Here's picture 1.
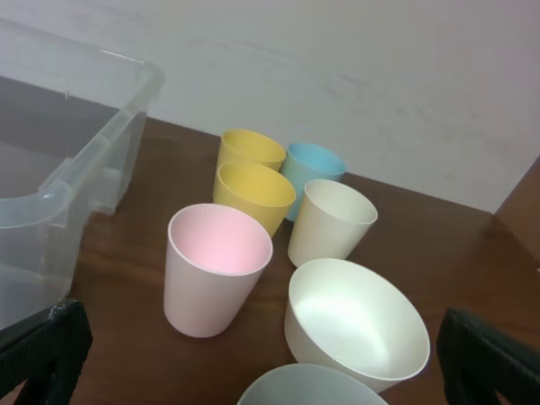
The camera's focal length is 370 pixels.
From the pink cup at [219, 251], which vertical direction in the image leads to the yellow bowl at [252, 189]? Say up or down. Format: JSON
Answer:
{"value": "up"}
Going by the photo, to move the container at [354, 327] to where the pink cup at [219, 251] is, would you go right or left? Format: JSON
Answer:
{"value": "left"}
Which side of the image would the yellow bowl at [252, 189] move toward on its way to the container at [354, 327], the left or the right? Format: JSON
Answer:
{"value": "right"}
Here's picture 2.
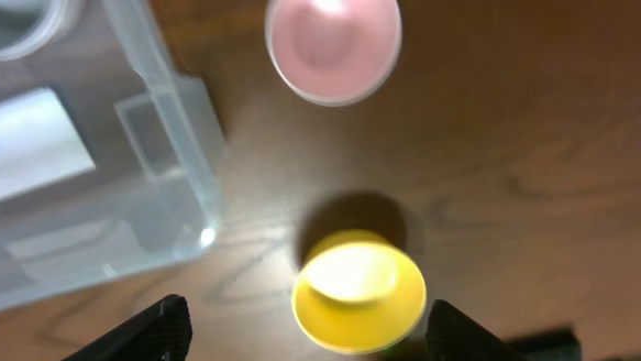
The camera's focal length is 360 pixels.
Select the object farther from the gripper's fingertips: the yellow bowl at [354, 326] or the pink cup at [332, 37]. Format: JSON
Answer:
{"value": "yellow bowl"}
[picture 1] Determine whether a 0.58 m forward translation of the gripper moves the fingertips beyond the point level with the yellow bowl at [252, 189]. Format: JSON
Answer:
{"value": true}
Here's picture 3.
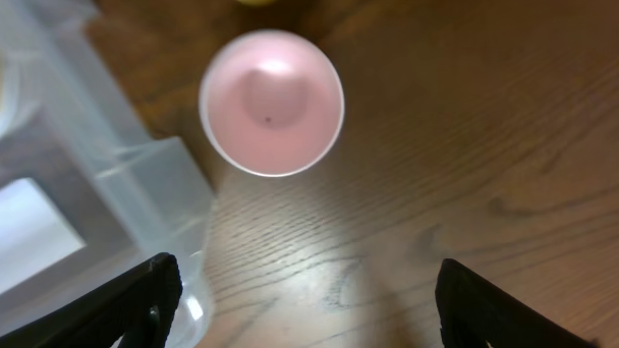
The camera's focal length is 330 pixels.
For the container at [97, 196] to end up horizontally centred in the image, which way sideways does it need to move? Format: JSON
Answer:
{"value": "right"}
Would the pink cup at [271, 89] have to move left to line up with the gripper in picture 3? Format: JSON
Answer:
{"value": false}
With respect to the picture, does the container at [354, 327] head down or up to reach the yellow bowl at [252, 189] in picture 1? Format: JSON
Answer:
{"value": "up"}
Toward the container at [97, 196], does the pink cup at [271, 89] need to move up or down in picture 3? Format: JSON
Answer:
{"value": "down"}
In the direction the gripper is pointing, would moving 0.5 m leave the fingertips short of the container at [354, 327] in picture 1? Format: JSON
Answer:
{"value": false}
